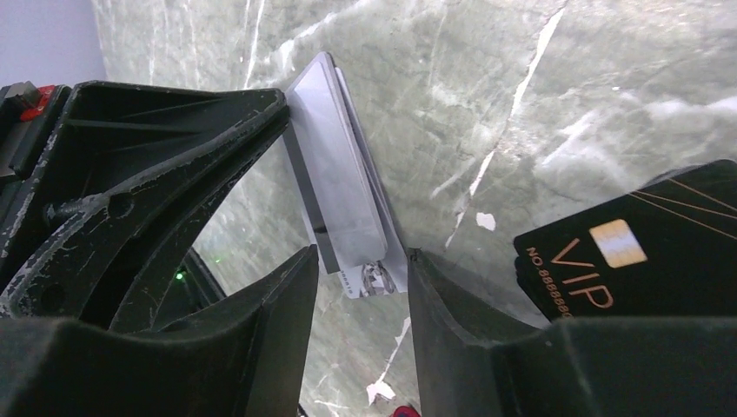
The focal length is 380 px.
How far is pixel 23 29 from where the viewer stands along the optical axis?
1.381ft

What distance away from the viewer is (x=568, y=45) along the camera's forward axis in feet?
0.297

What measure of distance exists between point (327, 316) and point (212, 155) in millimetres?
121

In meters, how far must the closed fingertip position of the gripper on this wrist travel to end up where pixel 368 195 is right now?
0.025

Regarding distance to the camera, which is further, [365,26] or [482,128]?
[365,26]

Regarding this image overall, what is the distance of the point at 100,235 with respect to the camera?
119mm

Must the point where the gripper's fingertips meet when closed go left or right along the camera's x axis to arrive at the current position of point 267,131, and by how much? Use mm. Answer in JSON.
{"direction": "left", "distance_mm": 43}

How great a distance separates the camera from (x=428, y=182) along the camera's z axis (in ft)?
0.448

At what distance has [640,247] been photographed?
0.089 metres

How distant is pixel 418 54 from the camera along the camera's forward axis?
0.404 ft

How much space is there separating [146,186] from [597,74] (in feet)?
0.460

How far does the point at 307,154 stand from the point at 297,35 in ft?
0.174

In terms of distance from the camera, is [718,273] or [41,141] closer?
[718,273]

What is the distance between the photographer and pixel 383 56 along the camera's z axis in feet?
0.439

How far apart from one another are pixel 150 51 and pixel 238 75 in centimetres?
16.3

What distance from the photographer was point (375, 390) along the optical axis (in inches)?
8.29

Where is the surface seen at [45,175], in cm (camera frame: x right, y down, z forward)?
(-10.8, -1.0, 12.2)

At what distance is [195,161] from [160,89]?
4.4cm

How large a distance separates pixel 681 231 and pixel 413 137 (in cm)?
8.2

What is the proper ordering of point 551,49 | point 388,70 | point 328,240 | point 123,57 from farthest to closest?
1. point 123,57
2. point 328,240
3. point 388,70
4. point 551,49

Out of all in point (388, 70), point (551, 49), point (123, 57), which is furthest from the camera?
point (123, 57)

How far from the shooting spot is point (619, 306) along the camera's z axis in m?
0.096

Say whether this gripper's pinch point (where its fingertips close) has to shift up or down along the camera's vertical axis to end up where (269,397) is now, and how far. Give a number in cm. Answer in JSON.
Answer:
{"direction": "down", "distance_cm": 2.2}

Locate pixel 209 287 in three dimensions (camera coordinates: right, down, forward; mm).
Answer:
(-171, 84, 386)

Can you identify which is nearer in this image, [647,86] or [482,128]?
[647,86]

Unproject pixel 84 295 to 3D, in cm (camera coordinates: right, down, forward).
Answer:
(-9.0, 2.8, 11.6)

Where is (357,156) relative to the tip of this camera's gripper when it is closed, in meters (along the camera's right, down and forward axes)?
(-0.002, -0.039, 0.007)
